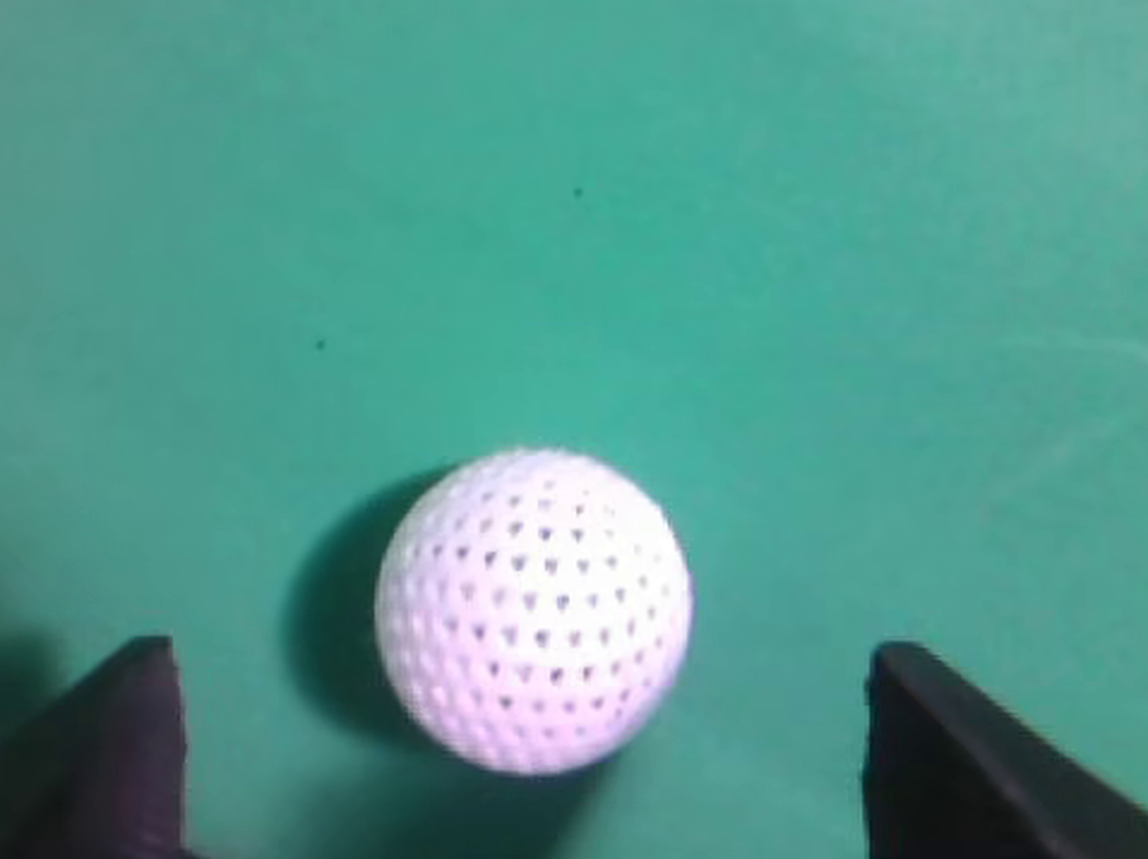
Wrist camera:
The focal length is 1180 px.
Prompt: Is the ball at pixel column 534, row 608 more than 0.02 meters in width? Reply YES or NO.
Response: YES.

Prompt: Let me know the depth of the ball at pixel column 534, row 608. (Unit: metres)
Response: Its depth is about 0.135 meters.

